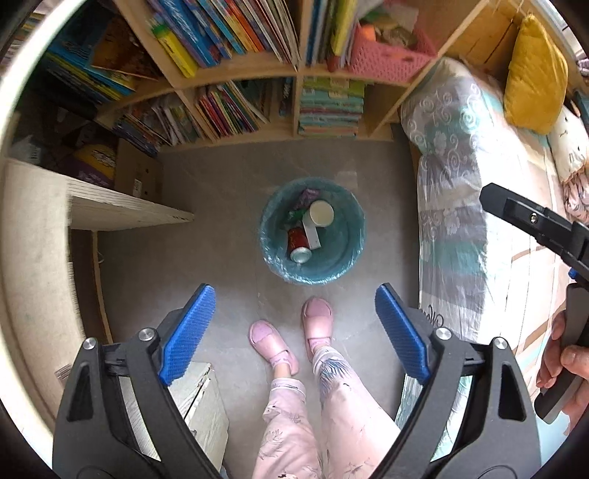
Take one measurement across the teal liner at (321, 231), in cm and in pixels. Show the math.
True span ≈ 24.6 cm
Endpoints: (259, 231), (365, 231)
Span in the image = 365 − 259 = 106 px
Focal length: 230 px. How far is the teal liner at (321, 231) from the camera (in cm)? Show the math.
Distance = focal length × true span / span in the image = 230 × 24.6 / 106 = 53.4 cm
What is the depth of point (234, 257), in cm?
76.0
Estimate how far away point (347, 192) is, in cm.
50.8
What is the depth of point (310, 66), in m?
0.41
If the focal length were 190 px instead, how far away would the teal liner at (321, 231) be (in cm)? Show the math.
Distance = focal length × true span / span in the image = 190 × 24.6 / 106 = 44.1 cm
